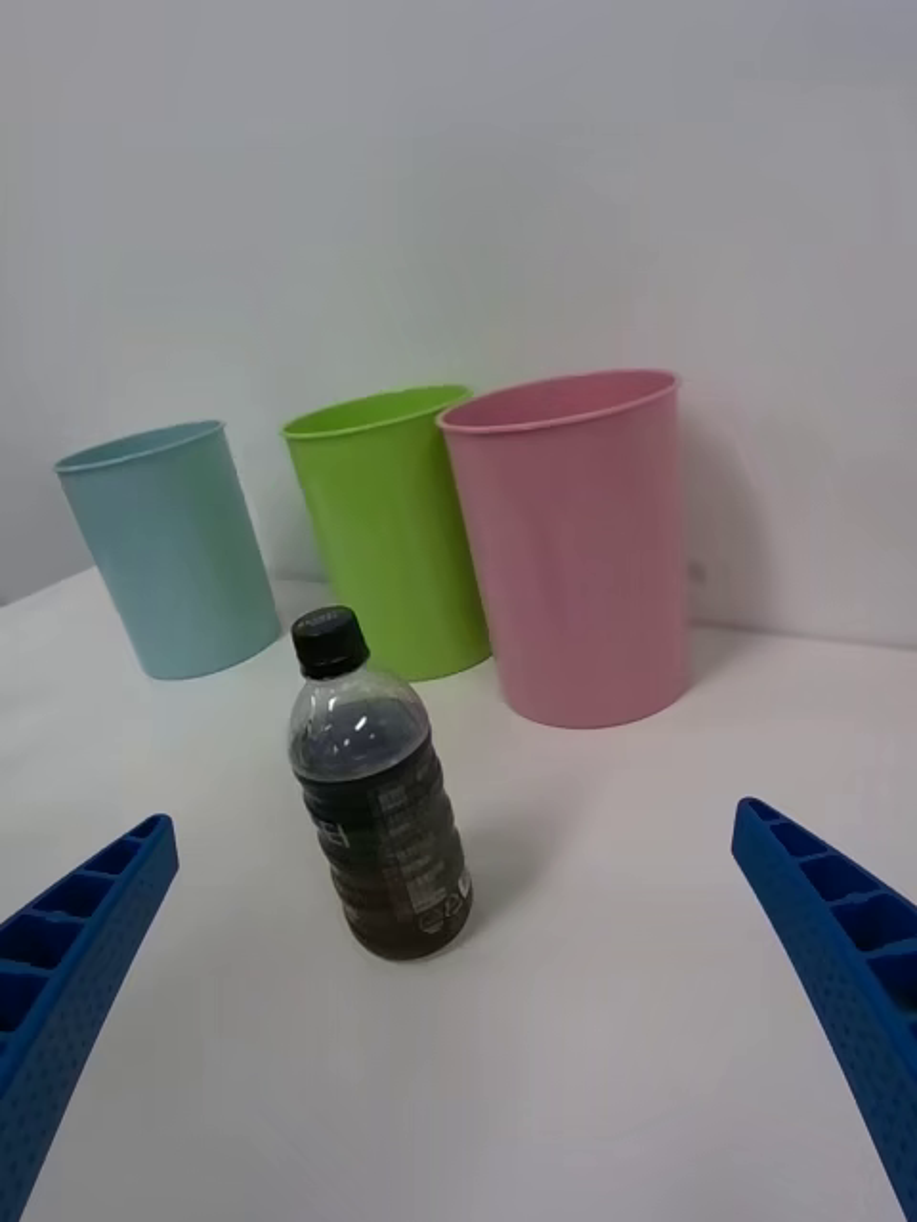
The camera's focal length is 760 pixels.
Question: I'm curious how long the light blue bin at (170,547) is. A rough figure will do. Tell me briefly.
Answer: 264 mm or so.

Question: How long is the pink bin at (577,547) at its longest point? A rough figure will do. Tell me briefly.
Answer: That's around 266 mm.

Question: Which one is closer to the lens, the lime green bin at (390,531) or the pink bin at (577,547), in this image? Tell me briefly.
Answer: The pink bin, by the look of it.

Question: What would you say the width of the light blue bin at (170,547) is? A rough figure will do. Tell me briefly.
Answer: Looks like 149 mm.

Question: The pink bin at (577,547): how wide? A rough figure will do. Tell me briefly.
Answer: I'd say 144 mm.

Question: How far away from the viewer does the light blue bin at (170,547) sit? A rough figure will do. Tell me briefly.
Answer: That's 690 mm.

